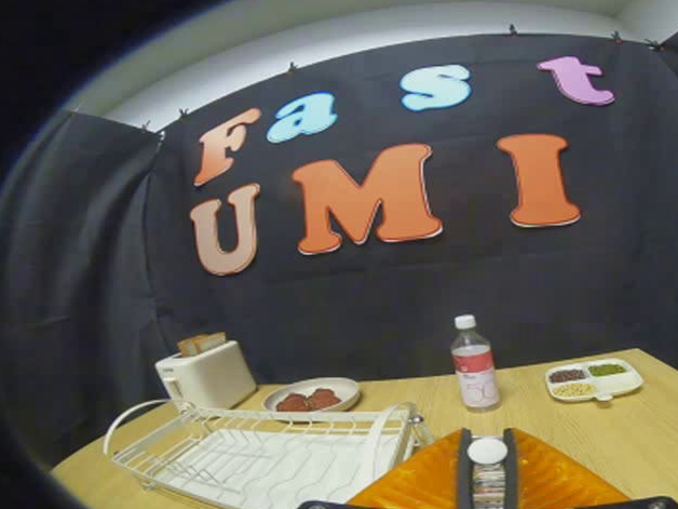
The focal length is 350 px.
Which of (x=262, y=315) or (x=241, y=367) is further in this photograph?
(x=262, y=315)

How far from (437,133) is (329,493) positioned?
0.790m

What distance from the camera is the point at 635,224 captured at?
56.7 cm

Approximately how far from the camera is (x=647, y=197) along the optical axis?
557mm

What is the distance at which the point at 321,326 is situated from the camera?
2.693ft

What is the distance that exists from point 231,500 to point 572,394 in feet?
1.743

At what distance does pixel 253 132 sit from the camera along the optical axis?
3.162 feet

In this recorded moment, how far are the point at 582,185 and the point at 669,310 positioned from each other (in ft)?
1.283

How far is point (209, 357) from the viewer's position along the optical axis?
0.672 m

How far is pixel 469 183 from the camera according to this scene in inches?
28.04

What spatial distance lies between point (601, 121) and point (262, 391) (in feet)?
3.528

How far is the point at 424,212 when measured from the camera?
74.3cm

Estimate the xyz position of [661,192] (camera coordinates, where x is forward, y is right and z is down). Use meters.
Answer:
(0.531, 0.673, -0.201)

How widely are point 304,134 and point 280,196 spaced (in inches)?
7.54

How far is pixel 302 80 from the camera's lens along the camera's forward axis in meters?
0.924

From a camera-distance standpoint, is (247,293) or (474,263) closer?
(474,263)

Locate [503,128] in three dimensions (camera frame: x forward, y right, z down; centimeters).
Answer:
(69.4, 33.5, -34.3)

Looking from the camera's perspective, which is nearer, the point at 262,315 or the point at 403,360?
the point at 403,360

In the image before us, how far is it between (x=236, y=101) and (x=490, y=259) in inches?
37.89

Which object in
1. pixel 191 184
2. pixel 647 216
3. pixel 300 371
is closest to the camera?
pixel 647 216

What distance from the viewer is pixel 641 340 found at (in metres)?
0.544

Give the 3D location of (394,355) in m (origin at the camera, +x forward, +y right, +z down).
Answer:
(0.749, 0.117, 0.254)

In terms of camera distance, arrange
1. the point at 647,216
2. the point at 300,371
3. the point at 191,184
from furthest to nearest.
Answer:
the point at 191,184 > the point at 300,371 > the point at 647,216
